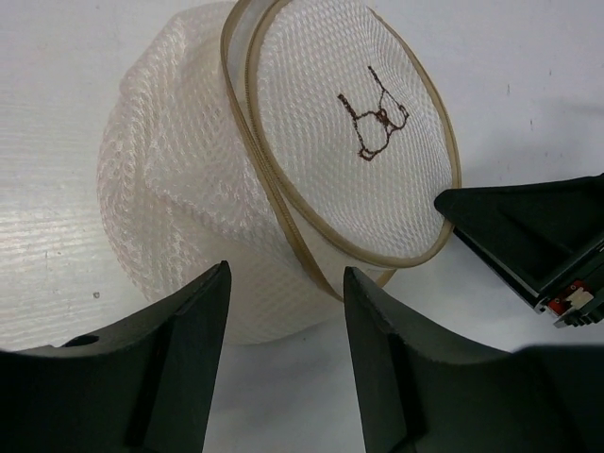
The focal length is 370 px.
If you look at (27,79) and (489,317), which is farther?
(489,317)

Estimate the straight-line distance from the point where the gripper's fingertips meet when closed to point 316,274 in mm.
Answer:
20

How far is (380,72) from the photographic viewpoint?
0.21m

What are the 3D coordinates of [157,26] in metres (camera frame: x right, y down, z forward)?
(-0.077, -0.108, 0.196)

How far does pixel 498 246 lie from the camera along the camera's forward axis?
7.87 inches

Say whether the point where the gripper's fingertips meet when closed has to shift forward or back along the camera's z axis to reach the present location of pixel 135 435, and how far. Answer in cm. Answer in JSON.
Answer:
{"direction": "back", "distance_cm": 7.9}

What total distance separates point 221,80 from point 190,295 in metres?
0.09

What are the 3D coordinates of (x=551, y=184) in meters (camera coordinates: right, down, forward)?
(0.131, -0.023, 0.191)

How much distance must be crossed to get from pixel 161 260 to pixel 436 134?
0.18m

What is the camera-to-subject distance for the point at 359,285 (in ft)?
0.39

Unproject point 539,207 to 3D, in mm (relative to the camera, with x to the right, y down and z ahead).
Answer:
(127, -12, 195)

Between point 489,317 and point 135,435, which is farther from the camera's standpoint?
point 489,317

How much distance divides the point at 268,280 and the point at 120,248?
74 mm

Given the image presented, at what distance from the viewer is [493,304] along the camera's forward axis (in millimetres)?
273

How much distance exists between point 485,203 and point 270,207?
131 mm

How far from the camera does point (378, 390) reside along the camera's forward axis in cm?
8.4

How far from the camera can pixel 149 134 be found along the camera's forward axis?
0.18 m

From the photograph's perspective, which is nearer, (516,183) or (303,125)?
(303,125)

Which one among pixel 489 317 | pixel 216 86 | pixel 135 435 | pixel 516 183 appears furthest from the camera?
pixel 516 183

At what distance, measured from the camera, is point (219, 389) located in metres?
0.19

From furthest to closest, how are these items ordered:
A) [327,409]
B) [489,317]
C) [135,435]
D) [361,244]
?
[489,317] → [327,409] → [361,244] → [135,435]

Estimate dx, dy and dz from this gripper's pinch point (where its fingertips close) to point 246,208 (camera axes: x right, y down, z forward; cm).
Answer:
(-1.6, -2.6, 0.4)

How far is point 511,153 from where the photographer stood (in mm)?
296

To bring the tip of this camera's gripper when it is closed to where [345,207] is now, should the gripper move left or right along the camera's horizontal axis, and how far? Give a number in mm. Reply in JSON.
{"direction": "right", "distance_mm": 28}

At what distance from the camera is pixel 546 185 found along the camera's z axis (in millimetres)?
192

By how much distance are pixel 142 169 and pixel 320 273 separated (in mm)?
100

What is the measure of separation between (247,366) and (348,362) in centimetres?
6.3
